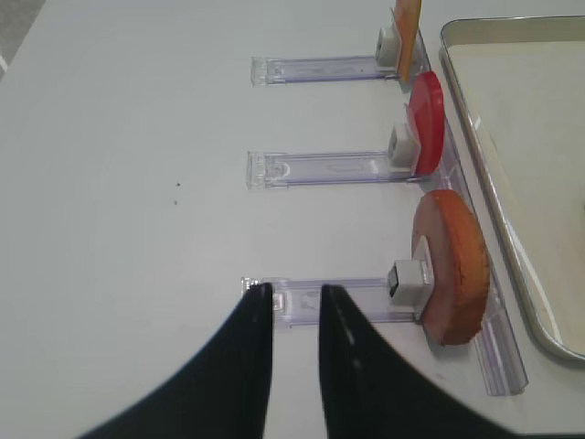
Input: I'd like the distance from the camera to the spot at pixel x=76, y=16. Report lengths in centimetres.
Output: 56 centimetres.
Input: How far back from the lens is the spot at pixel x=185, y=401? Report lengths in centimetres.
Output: 7 centimetres.
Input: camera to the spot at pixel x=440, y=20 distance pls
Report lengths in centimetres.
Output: 52 centimetres.
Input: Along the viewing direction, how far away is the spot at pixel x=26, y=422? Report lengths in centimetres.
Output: 29 centimetres.
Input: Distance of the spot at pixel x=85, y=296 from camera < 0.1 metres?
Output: No.
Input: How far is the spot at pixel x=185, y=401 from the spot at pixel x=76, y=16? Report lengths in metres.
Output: 0.61 metres.
